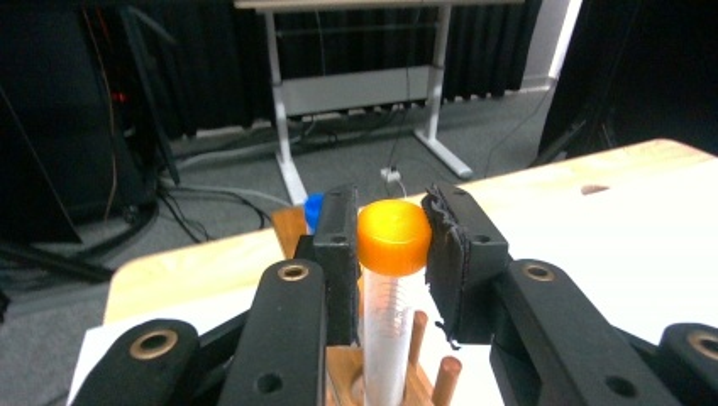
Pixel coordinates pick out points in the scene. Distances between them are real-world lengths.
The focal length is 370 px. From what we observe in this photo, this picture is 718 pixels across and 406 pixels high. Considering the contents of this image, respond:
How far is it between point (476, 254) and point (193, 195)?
1.622 m

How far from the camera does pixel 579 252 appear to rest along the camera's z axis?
343mm

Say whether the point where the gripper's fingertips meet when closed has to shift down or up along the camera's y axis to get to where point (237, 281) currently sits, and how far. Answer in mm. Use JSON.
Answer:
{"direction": "down", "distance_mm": 64}

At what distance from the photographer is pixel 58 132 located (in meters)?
1.068

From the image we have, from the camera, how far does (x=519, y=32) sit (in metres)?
2.264

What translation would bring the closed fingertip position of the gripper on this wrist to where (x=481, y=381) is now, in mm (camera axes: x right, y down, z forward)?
(71, 110, 127)

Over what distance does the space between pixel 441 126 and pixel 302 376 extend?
7.112 feet

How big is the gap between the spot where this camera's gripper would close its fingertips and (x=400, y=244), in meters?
0.022

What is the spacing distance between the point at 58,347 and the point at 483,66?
7.918 feet

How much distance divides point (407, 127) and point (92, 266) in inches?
62.17

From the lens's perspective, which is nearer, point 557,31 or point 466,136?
point 466,136

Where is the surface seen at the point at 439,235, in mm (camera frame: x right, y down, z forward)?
(20, 8, 90)

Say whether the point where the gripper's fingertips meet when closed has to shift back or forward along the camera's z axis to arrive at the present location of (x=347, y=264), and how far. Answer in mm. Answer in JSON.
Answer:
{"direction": "back", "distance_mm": 37}

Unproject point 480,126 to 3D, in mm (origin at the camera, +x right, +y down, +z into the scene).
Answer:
(695, -446, 2110)

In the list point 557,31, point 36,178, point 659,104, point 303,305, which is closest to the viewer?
point 303,305

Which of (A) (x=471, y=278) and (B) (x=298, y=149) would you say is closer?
(A) (x=471, y=278)

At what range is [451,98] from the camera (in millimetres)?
2359

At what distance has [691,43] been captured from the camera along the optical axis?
3.442 ft

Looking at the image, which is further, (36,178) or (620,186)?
(36,178)

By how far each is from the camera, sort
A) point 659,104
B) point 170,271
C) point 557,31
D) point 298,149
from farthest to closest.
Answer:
point 557,31 > point 298,149 > point 659,104 > point 170,271

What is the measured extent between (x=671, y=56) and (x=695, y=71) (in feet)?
0.318

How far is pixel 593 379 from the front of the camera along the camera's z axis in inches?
1.86

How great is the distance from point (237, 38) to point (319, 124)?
1.971 feet

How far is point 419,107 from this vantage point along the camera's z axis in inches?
92.15

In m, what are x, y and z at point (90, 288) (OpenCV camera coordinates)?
(-0.814, 0.258, 1.107)

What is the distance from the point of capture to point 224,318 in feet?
0.923

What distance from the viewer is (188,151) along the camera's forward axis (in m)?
1.841
